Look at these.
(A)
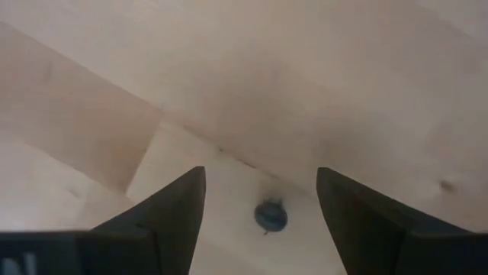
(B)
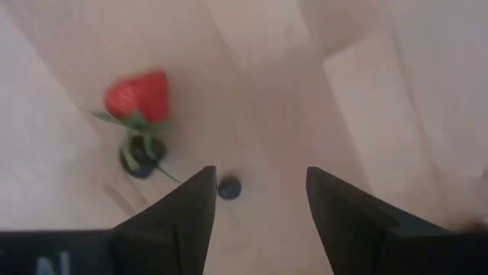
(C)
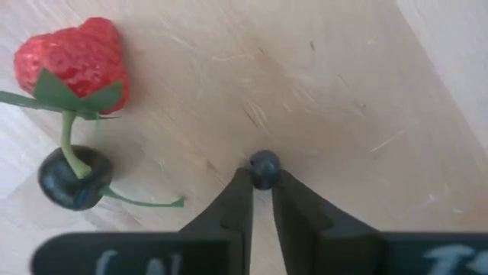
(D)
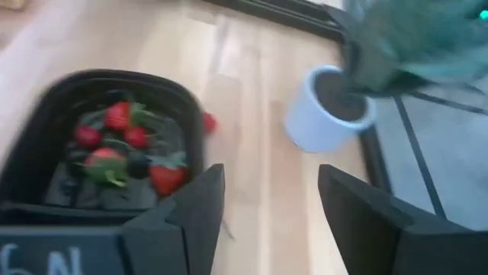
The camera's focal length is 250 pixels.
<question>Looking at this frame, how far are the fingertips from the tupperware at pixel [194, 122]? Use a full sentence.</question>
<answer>The gap between the jaw tips and the tupperware at pixel [194, 122] is about 6.4 inches.</answer>
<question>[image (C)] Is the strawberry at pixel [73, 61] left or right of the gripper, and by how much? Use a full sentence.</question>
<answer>Measured sideways from the fingers, the position of the strawberry at pixel [73, 61] is 2.5 inches left.</answer>
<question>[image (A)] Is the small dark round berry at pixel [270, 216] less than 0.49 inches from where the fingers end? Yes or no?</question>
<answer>No.</answer>
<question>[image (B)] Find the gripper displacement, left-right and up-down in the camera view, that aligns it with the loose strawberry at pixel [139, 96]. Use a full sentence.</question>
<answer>Lining the jaws up with the loose strawberry at pixel [139, 96] requires a translation of 2.4 inches left and 1.2 inches up.</answer>
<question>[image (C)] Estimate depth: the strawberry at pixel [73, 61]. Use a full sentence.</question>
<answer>From where the picture was taken, the strawberry at pixel [73, 61] is about 2.9 inches away.</answer>
